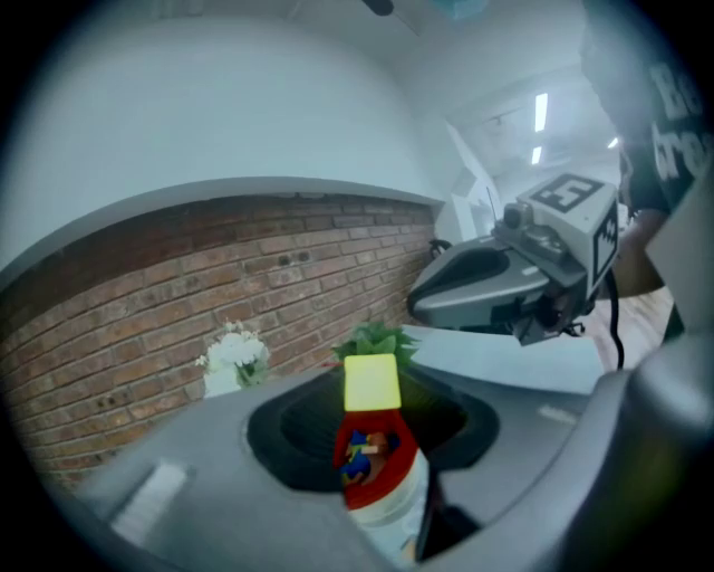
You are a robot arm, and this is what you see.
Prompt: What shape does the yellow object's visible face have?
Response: Roughly square

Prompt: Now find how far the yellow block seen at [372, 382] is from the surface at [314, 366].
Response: 22.8 inches

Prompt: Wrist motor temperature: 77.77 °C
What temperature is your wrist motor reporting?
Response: 77.77 °C

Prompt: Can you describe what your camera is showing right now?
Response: My gripper is in the foreground with colorful objects between its jaws, in front of a brick wall with flowers and a plant nearby, while a person and another gripper-like device are on the right.

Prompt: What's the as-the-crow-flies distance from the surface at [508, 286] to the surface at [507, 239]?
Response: 2.4 inches

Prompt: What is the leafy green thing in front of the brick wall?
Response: A plant

